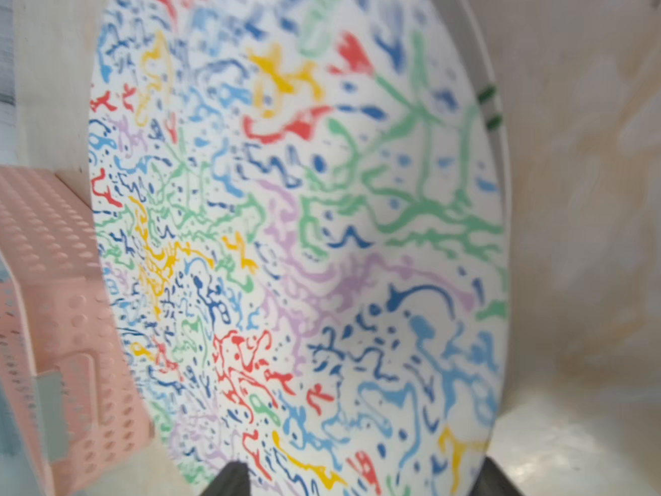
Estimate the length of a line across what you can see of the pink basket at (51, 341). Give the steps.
True size ≈ 29.2 cm
Edges: (5, 166), (95, 479)
Apparent size = √((95 - 5)² + (479 - 166)²) = 326 px
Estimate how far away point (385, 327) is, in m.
0.096
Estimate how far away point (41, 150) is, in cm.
40.1
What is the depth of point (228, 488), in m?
0.081
